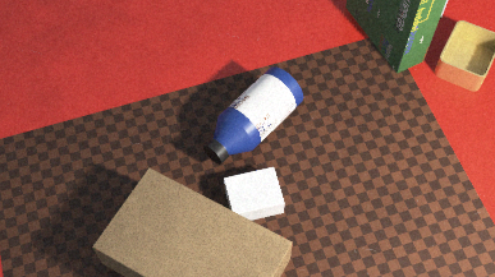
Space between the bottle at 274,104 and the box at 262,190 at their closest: 0.8 inches
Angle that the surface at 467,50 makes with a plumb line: 90°
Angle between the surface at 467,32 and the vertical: 1°
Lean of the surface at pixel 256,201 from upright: 89°
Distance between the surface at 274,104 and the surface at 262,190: 4.3 inches
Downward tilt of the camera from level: 60°
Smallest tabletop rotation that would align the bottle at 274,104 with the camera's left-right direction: 48°
